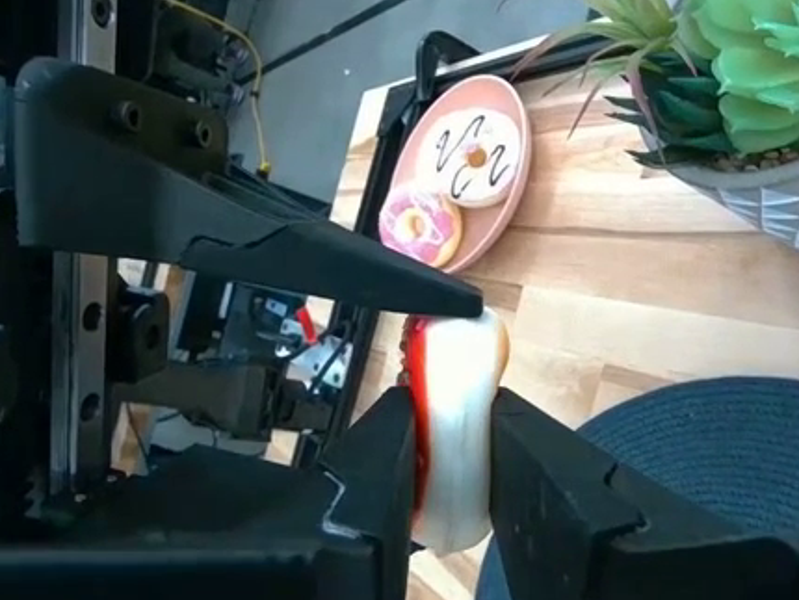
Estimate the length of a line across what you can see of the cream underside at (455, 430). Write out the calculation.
True size ≈ 4.1 cm
Edge pixels: (455, 318), (455, 550)
Apparent size = 550 - 318 = 232 px
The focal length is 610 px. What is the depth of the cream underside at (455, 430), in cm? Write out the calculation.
Distance from the camera = focal length · true size / apparent size = 610 · 4.1 / 232 = 10.8 cm
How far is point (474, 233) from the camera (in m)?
0.54
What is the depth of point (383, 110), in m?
0.71
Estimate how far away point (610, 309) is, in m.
0.42
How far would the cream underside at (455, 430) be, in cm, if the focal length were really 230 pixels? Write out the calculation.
Distance from the camera = focal length · true size / apparent size = 230 · 4.1 / 232 = 4.1 cm
